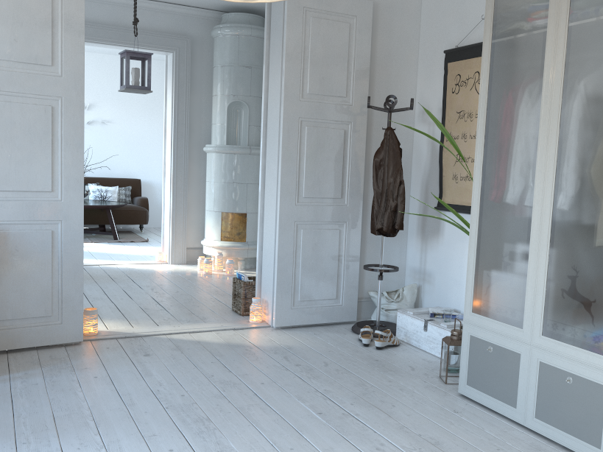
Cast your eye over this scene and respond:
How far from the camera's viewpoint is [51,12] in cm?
379

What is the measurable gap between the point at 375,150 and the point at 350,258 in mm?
837

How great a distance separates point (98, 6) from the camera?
6841 millimetres

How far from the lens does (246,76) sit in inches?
275

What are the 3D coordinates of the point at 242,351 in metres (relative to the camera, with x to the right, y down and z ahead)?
(-0.36, 0.78, 4.04)

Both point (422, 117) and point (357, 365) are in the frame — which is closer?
point (357, 365)

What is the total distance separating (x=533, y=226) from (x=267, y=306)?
2.32 m

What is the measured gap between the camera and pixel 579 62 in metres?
5.24

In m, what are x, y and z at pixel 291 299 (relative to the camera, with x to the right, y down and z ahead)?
(-0.07, 0.52, 4.63)

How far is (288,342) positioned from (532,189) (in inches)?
100

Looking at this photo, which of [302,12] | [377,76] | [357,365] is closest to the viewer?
[357,365]

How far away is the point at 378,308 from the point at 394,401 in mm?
1434

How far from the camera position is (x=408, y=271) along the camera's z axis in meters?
5.08

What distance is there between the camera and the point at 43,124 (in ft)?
12.5

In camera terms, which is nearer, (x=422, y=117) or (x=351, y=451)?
(x=351, y=451)

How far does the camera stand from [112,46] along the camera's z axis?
6.95 m

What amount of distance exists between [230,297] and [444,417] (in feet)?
9.60

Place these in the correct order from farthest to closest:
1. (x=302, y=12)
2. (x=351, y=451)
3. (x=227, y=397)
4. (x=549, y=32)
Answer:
(x=302, y=12)
(x=227, y=397)
(x=549, y=32)
(x=351, y=451)

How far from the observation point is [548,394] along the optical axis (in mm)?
2820

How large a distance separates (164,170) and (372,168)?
3377 mm

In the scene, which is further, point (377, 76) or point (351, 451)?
point (377, 76)

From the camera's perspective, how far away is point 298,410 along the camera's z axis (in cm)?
309

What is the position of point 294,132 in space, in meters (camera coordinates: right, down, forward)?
(-0.05, -0.64, 4.51)
